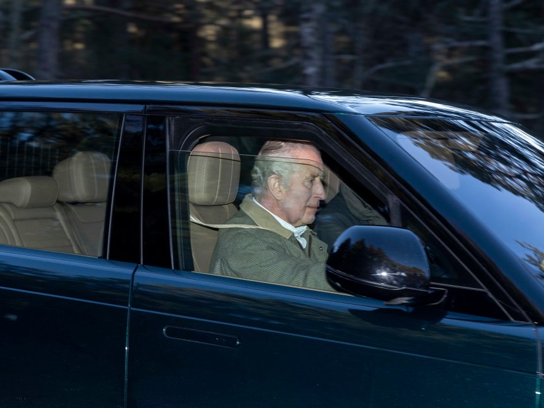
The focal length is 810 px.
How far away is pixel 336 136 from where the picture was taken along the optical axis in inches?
94.2

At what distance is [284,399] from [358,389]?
0.73ft

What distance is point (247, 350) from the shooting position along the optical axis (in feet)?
7.57

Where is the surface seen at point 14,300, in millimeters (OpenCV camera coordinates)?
(-847, 318, 2669)

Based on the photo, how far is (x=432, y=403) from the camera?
2.06 m

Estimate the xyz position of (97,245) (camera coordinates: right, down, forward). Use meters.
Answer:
(-0.61, 0.14, 2.82)

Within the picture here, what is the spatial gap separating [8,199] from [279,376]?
5.52 feet

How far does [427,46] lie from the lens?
12.5 m

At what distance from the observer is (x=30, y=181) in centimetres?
346

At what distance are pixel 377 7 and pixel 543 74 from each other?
271 centimetres

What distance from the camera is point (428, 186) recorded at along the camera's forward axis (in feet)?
7.31

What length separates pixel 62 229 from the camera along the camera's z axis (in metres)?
3.21

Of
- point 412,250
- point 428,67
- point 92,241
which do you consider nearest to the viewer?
point 412,250

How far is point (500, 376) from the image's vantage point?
6.60ft

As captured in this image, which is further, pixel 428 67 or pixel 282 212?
pixel 428 67

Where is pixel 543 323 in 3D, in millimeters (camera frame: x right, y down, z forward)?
(683, 301, 2036)

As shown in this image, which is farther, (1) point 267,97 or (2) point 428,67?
(2) point 428,67

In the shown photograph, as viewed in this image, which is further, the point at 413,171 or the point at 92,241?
the point at 92,241

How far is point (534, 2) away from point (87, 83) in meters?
10.7

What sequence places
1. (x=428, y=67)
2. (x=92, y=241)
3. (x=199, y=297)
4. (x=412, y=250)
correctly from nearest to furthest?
(x=412, y=250) → (x=199, y=297) → (x=92, y=241) → (x=428, y=67)

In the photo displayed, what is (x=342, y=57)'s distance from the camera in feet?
41.5

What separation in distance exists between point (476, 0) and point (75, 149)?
10.6 metres

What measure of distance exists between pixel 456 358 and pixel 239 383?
62 cm
